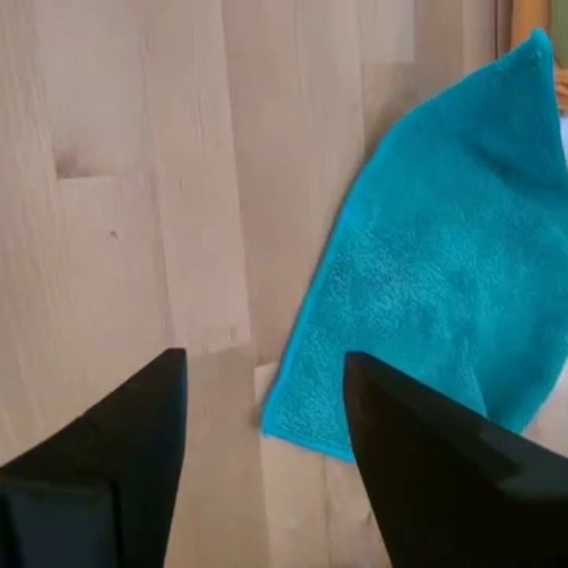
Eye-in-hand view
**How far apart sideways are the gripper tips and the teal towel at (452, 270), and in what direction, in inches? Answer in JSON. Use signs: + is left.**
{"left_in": -5.7}

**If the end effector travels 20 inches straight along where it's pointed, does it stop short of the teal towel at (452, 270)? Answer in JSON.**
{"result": false}

